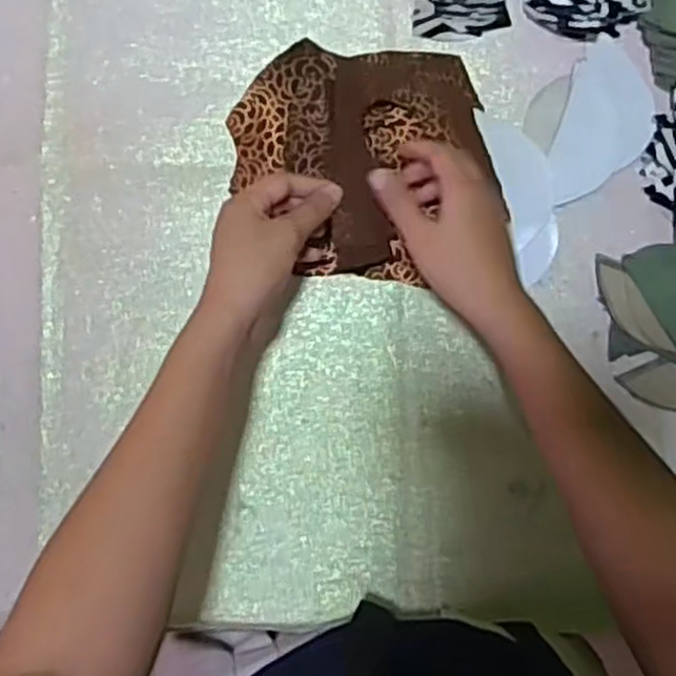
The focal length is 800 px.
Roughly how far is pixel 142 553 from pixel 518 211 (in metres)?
0.345

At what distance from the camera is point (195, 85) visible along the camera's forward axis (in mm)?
587

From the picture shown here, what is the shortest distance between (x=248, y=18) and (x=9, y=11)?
0.179 meters

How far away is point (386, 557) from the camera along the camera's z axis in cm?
58.1

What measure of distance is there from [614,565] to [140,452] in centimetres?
24.9

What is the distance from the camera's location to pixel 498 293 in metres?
0.467

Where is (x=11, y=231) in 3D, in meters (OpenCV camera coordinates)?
(-0.237, -0.079, 0.588)

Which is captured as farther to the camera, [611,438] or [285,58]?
[285,58]

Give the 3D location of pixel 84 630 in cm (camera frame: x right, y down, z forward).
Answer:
(-10.9, 12.5, 36.8)

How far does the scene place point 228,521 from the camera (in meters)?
0.582

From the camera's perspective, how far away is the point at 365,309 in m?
0.580

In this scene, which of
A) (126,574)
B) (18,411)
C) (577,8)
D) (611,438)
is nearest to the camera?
(126,574)

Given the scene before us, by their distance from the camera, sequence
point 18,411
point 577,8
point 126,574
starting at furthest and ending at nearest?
point 18,411, point 577,8, point 126,574

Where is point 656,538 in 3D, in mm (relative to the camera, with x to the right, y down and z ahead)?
(159, 99, 403)

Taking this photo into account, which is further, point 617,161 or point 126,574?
point 617,161

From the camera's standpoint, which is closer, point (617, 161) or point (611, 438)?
point (611, 438)

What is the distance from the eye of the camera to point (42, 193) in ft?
1.931

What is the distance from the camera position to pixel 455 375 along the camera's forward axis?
585mm

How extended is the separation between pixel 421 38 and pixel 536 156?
0.126m

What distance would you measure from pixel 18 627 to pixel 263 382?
24.8cm

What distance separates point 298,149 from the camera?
56.4cm

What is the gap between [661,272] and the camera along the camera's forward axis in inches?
21.71

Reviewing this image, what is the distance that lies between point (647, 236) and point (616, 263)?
0.040 meters
